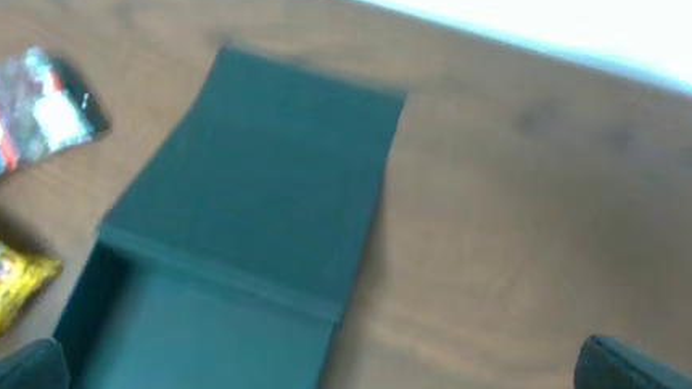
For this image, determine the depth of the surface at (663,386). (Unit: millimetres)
76
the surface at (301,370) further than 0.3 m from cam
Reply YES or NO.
YES
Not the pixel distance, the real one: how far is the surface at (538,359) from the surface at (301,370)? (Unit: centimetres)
20.5
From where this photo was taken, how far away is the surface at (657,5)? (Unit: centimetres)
50.6
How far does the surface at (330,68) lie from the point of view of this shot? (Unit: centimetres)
54.6
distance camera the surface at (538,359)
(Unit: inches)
18.3
